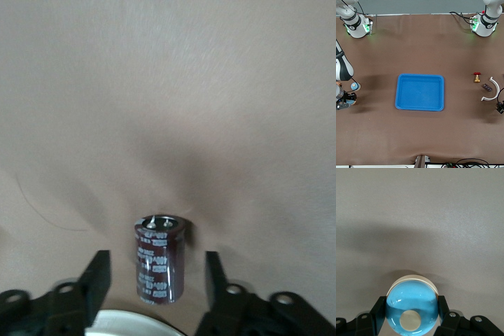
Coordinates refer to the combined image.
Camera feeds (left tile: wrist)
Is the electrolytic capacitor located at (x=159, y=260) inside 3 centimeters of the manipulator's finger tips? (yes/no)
yes
